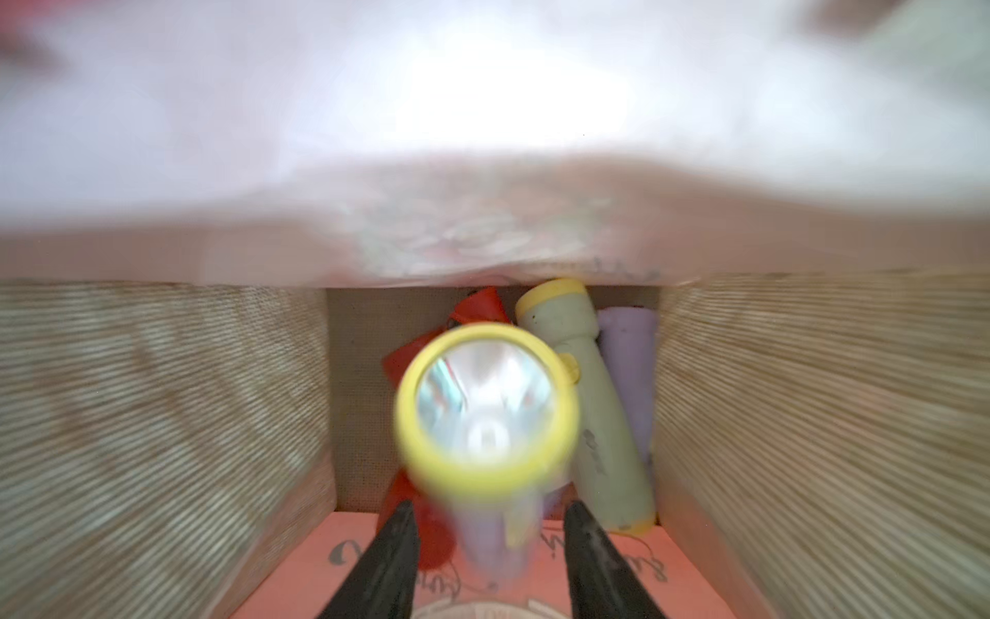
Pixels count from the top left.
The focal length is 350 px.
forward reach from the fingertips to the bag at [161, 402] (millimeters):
26
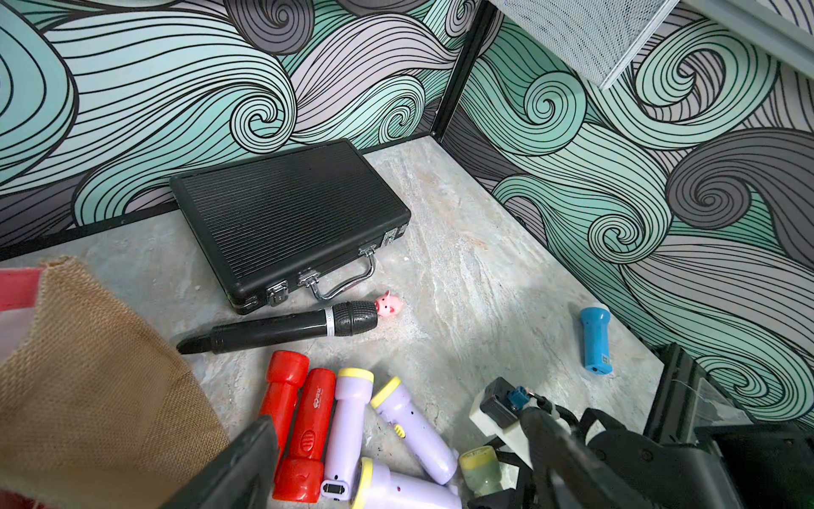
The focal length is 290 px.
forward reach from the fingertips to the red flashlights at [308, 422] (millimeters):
142
